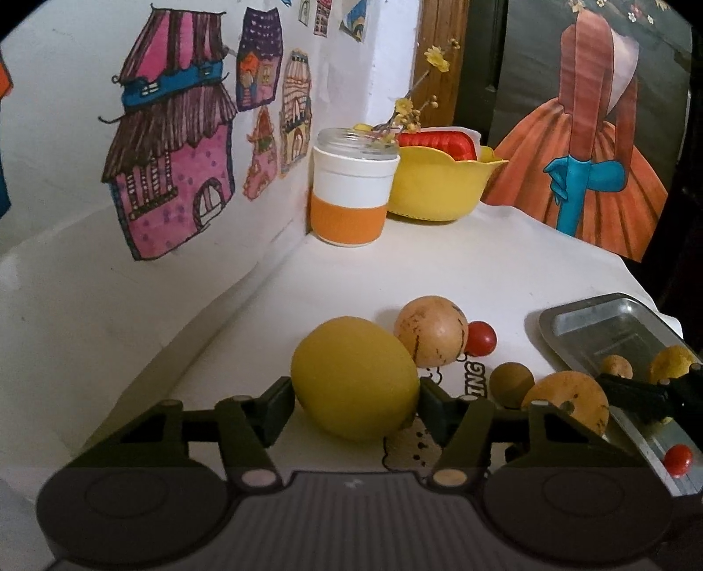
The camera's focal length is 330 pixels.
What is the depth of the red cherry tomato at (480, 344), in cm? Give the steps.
Physical size ~ 2.4 cm
Edge pixels: (479, 357), (484, 321)
Size in pixels = sqrt((484 - 479)**2 + (357 - 321)**2) = 36 px
Distance from the camera = focal length * physical size / size in pixels = 330 * 2.4 / 36 = 22.0 cm
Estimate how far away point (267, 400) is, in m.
0.11
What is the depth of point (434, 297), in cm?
19.8
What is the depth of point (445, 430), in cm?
10.3
